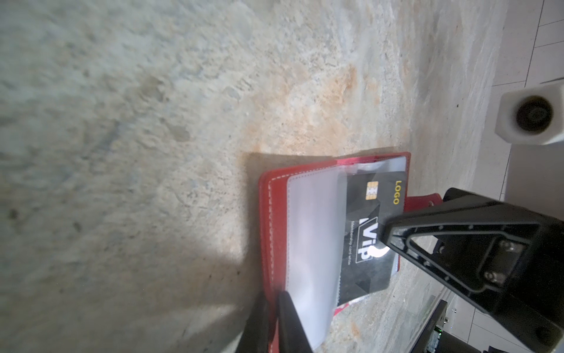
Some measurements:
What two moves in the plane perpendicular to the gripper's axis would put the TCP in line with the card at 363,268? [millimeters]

Right 65 millimeters, then down 23 millimeters

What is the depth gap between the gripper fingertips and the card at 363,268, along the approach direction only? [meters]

0.038 meters

